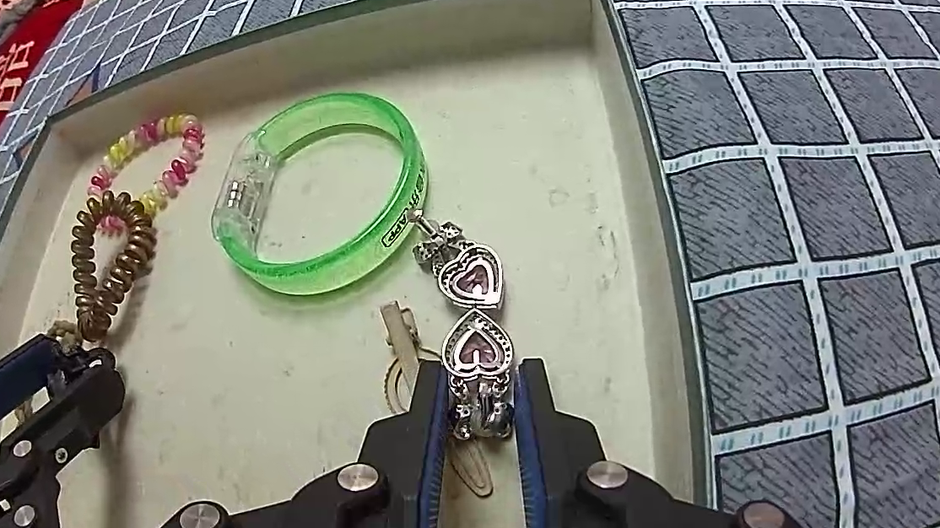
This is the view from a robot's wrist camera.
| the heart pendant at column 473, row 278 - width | 0.7 in. |
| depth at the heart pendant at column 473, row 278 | 5.6 in. |
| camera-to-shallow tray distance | 5.7 in. |
